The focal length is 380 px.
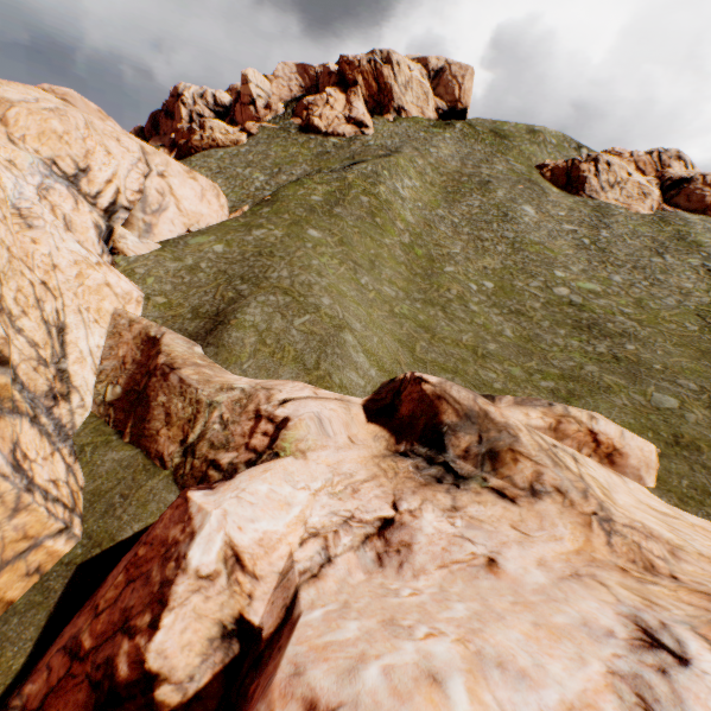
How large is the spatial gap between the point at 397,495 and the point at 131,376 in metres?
12.7

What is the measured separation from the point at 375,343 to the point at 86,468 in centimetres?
1385

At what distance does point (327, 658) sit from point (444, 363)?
694 inches

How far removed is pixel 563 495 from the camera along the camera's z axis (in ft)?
36.9

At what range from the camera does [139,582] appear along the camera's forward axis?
8.37 m

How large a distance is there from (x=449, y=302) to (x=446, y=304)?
0.47 m

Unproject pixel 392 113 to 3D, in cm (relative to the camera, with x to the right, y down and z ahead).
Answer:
(665, -4357, 6842)

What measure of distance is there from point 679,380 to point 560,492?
15.4 m

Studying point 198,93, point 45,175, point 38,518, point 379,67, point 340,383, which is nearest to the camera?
point 38,518

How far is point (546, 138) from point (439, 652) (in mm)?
83581

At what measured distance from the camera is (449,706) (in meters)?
4.54

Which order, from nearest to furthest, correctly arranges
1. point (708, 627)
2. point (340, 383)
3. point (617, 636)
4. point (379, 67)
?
point (617, 636)
point (708, 627)
point (340, 383)
point (379, 67)

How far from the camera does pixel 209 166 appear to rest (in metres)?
53.2

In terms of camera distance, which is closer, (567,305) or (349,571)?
(349,571)

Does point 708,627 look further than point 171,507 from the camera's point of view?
No

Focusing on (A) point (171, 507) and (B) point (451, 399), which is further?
(B) point (451, 399)

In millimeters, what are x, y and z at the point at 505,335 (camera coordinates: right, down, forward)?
(9947, -1335, 25186)

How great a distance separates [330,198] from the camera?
114ft

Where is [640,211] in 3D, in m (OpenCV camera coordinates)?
(34.94, -17.60, 46.42)

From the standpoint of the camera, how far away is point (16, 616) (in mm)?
10120

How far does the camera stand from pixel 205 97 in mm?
74616

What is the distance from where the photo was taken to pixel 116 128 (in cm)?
2619

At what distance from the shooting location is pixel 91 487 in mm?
13462
